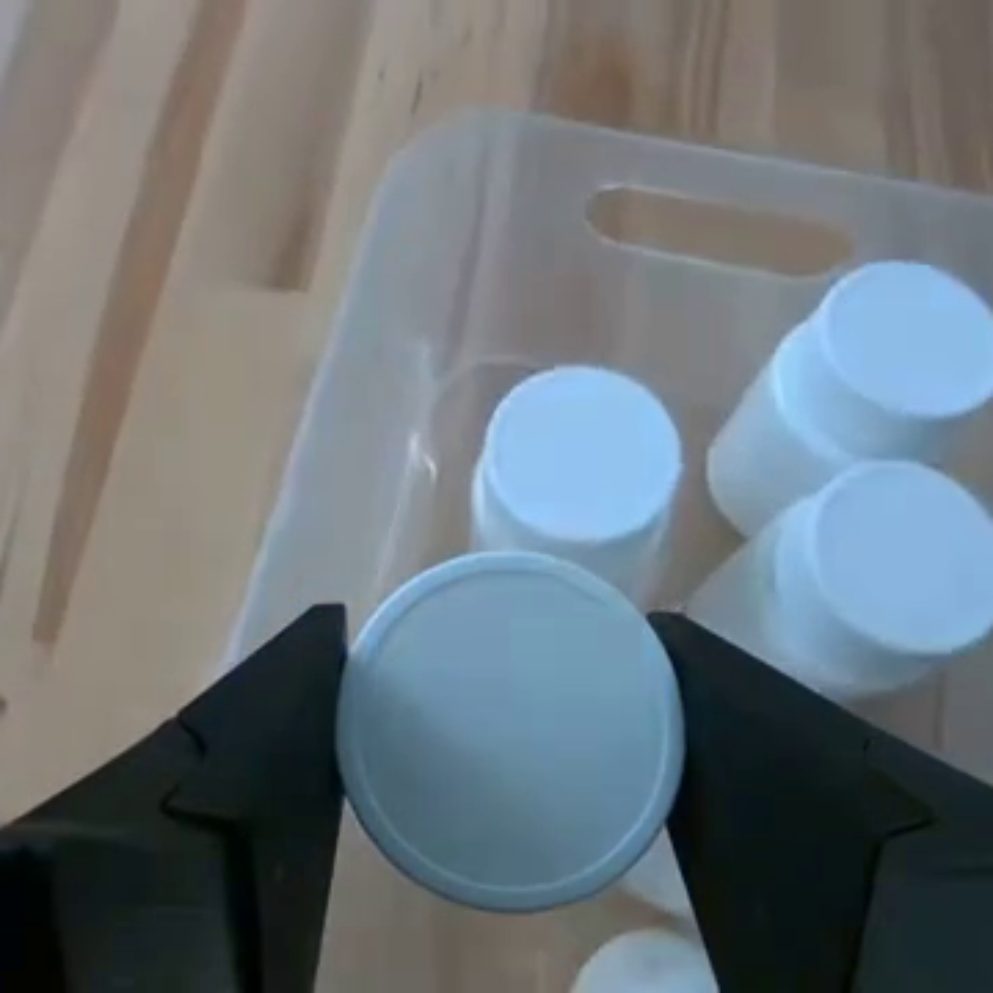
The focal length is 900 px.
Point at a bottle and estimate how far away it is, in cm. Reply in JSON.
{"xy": [884, 370], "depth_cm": 16.7}
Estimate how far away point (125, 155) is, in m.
0.284
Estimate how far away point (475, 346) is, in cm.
25.6
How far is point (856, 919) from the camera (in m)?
0.064
